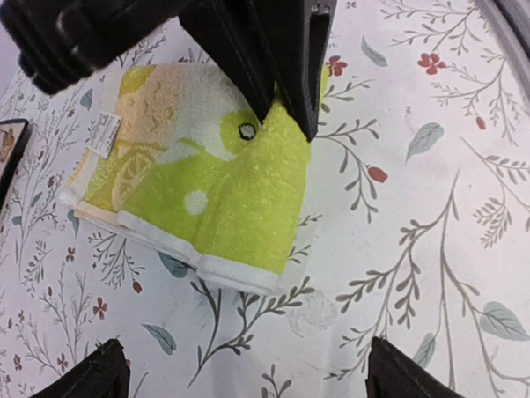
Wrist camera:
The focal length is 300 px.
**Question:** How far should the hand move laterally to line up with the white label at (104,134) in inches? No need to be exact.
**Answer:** Left by 4 inches.

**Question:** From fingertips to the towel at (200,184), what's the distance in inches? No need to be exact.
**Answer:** Approx. 4 inches.

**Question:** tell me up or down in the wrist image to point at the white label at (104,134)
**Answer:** Up.

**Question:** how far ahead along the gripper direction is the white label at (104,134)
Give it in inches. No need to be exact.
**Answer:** Approx. 5 inches.

